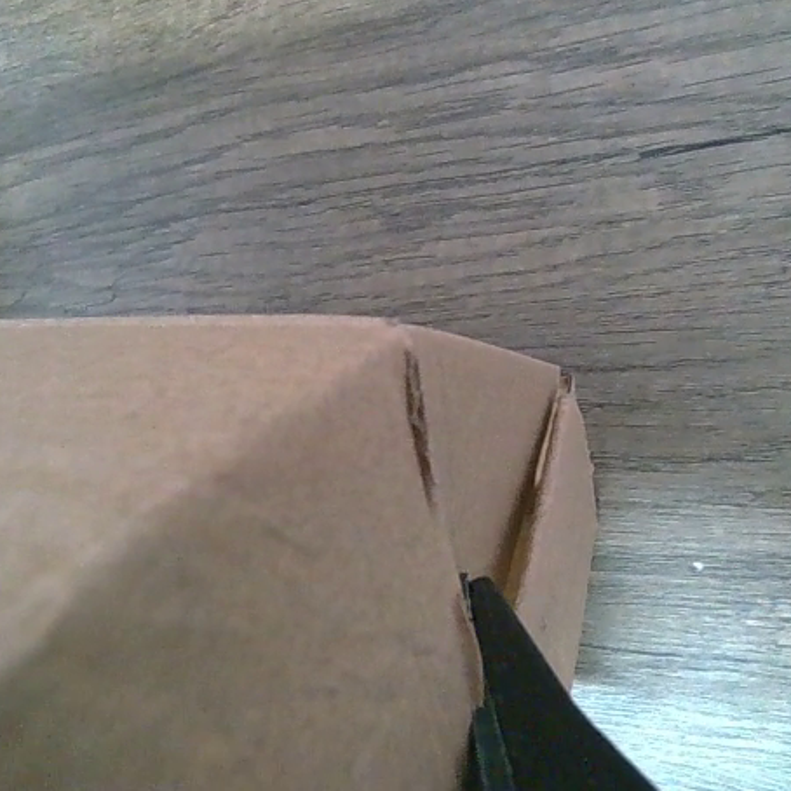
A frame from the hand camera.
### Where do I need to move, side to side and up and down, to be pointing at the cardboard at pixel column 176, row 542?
1.9 cm to the left / 4.1 cm up

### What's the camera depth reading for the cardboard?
4.7 cm

